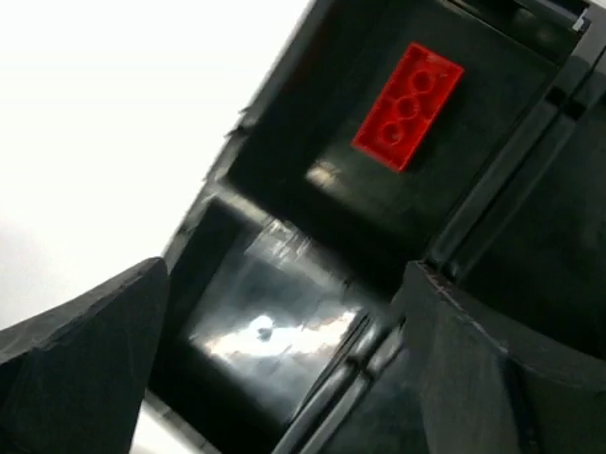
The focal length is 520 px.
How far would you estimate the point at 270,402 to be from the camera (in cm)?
36.1

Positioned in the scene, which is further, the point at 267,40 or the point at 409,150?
the point at 267,40

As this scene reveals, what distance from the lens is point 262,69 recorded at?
33.4cm

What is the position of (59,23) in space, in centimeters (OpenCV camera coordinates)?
(-18.1, -15.1, 37.8)

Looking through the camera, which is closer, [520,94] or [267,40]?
[520,94]

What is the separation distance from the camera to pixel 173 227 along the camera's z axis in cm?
36.9

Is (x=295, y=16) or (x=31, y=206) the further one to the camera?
(x=31, y=206)

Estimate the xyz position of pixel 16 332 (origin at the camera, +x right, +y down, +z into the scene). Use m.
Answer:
(-0.051, 0.019, 0.093)

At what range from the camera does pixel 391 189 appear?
31.6 cm

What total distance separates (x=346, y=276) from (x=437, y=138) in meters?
0.113

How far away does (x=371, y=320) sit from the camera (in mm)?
250

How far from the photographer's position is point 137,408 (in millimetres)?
127

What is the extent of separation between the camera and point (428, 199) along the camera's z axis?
310mm

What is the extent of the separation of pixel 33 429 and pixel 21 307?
0.392 metres

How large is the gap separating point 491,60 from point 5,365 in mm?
286

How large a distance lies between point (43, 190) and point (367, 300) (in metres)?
0.288

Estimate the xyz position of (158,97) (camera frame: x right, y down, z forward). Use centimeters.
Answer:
(-10.1, -9.0, 36.0)

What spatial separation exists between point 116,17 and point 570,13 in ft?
0.952

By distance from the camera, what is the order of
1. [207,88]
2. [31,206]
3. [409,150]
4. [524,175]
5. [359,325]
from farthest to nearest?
1. [31,206]
2. [207,88]
3. [409,150]
4. [359,325]
5. [524,175]

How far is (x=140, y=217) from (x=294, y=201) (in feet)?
0.403

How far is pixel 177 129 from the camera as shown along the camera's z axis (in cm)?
35.8

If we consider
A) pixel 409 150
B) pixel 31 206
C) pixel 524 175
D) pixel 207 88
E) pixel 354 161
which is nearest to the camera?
pixel 524 175

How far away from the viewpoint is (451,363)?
0.337ft
